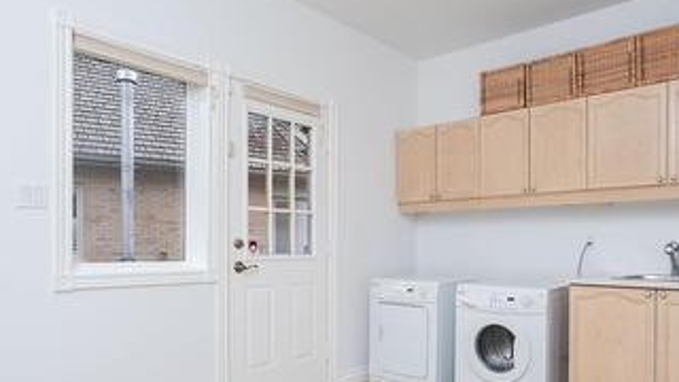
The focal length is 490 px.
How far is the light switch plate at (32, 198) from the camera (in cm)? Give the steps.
Endpoints: (17, 196), (47, 196)
Physical span ≈ 13.3 cm
Apparent span = 47 - 17 = 30 px
Distance = focal length × physical span / apparent span = 490 × 13.3 / 30 = 217.2 cm
